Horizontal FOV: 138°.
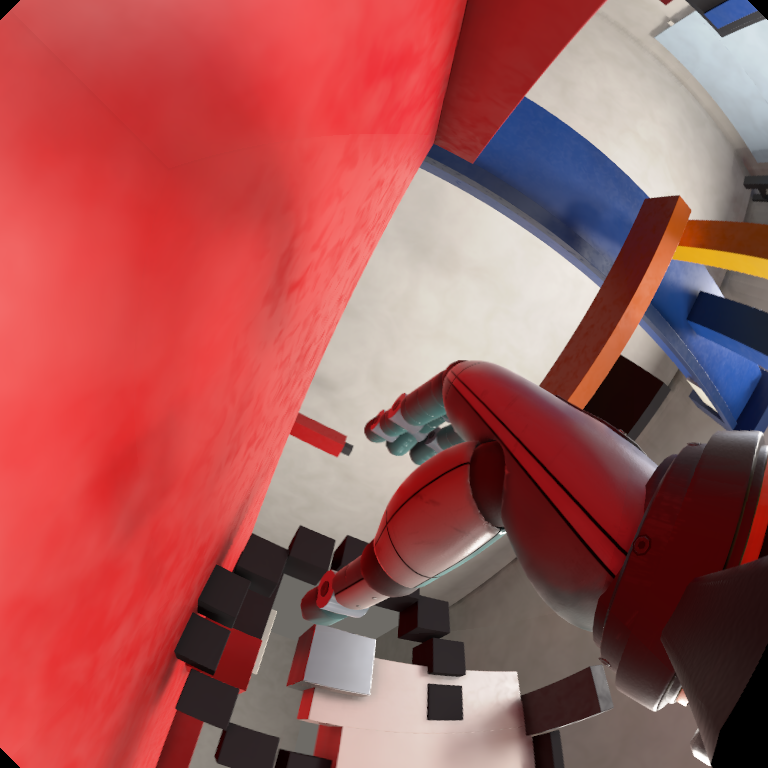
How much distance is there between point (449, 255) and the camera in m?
2.445

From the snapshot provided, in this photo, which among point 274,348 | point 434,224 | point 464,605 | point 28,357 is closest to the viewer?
point 28,357

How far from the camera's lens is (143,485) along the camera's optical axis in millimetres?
103

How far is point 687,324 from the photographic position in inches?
40.70

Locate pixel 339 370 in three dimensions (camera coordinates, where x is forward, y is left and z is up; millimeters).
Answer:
(2927, 411, 125)

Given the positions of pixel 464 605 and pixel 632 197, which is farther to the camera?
pixel 464 605

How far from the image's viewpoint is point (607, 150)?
1.849 metres

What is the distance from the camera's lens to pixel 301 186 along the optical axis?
12.3 cm

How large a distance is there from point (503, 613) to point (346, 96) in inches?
196.11

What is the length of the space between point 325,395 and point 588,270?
2462 mm

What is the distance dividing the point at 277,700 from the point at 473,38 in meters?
9.186

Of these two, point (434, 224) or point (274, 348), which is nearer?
point (274, 348)

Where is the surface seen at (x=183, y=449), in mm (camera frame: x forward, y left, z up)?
(136, 101, -33)

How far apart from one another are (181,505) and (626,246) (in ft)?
3.899

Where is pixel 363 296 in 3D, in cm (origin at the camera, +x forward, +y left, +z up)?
(263.9, 17.4, 74.4)

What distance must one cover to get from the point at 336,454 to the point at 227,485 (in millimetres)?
2277

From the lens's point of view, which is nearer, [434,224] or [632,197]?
[632,197]

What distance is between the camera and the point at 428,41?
11.8cm

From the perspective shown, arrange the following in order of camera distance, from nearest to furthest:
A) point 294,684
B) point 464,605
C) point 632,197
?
point 294,684 < point 632,197 < point 464,605

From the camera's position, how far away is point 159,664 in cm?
18.4

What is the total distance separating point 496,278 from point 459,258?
0.360 metres

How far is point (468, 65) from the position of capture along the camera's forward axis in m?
0.191

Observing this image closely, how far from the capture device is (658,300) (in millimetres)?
1018
